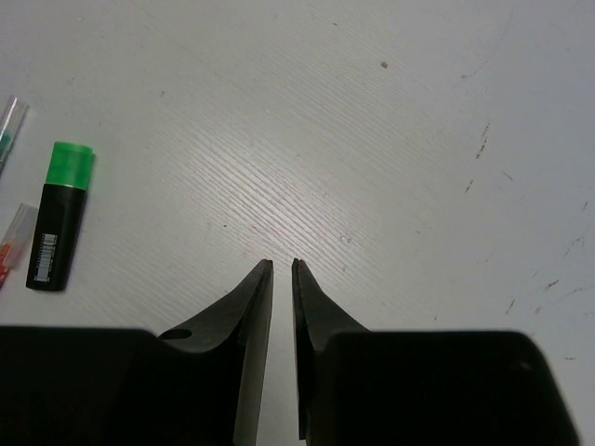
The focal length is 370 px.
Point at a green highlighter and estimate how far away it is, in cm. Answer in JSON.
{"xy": [71, 164], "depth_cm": 25.6}
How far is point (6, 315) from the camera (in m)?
0.250
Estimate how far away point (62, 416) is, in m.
0.030
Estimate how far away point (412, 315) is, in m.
0.284
